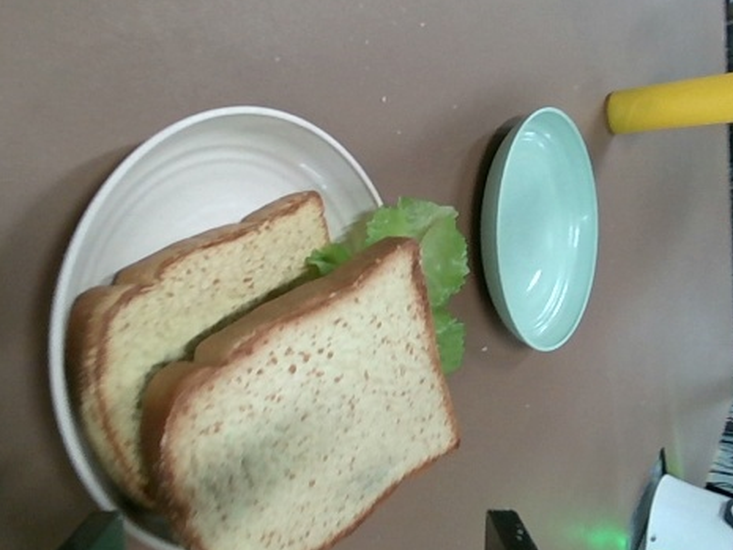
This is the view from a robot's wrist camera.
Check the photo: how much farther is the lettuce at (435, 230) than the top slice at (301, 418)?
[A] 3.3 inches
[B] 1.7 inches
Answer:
[A] 3.3 inches
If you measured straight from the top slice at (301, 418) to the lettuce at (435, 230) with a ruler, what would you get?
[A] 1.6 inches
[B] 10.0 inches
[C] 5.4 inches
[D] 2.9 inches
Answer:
[C] 5.4 inches
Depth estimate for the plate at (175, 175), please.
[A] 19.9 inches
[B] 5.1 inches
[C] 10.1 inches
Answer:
[C] 10.1 inches
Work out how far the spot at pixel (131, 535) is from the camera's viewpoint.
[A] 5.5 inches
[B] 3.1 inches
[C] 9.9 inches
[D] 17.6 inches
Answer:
[C] 9.9 inches
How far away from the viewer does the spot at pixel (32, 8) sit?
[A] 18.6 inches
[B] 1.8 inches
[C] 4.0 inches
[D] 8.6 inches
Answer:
[D] 8.6 inches
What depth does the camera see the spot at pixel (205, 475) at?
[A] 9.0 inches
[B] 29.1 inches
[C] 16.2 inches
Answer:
[A] 9.0 inches
